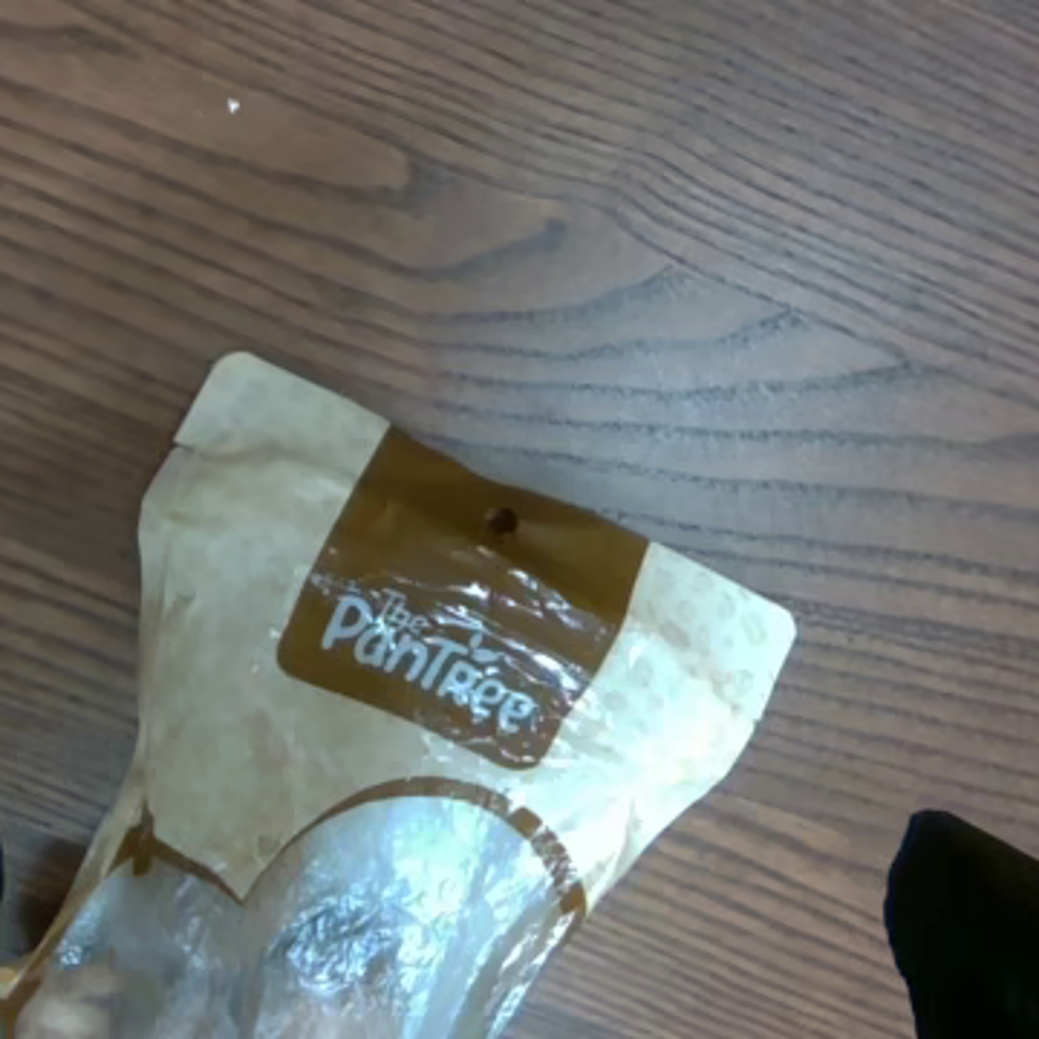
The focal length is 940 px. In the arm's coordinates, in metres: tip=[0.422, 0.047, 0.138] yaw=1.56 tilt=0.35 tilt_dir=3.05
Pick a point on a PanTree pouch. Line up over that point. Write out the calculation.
PanTree pouch: at (454, 679)
Going straight down, the gripper lands at: (418, 618)
Error right in the picture ≈ 0.008 m
Error up in the picture ≈ -0.015 m
Picture right, in the arm's axes = (cos(yaw), sin(yaw)) = (cos(1.56), sin(1.56)) = (0.011, 1.000)
Picture up, in the arm's axes = (-sin(yaw), cos(yaw)) = (-1.000, 0.011)
Move = error right × picture right + error up × picture up = 0.008 × (0.011, 1.000) + (-0.015) × (-1.000, 0.011) = (0.015, 0.008) m
Target = tip + move = (0.422, 0.047) + (0.015, 0.008) = (0.437, 0.055) m
Length of the move = √(0.015² + 0.008²) = 0.017 m
Lined up before moving (within 0.02 m)? 0.017 < 0.02, so yes
